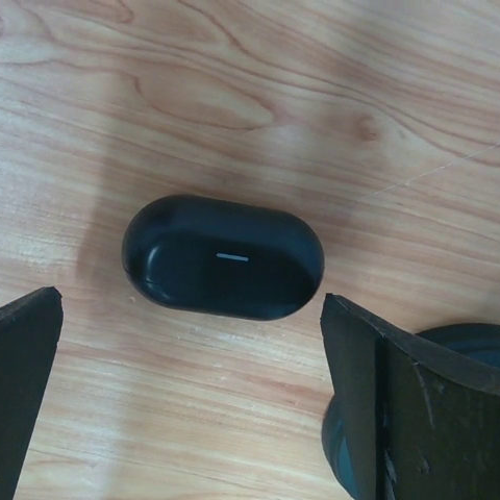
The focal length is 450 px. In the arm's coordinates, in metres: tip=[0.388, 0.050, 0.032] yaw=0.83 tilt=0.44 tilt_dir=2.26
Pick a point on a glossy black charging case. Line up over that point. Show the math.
Glossy black charging case: pixel (222, 257)
Spot straight below the gripper: (189, 301)
Gap right in the picture ≈ 0.011 m
Gap up in the picture ≈ 0.017 m
Picture right, in the arm's axes = (cos(yaw), sin(yaw)) = (cos(0.83), sin(0.83)) = (0.675, 0.738)
Picture up, in the arm's axes = (-sin(yaw), cos(yaw)) = (-0.738, 0.675)
Move = gap right × picture right + gap up × picture up = 0.011 × (0.675, 0.738) + 0.017 × (-0.738, 0.675) = (-0.005, 0.020) m
Target = tip + move = (0.388, 0.050) + (-0.005, 0.020) = (0.383, 0.070) m
Distance to move = √((-0.005)² + 0.020²) = 0.021 m
Lined up before the move (within 0.02 m)? 0.021 ≥ 0.02, so no
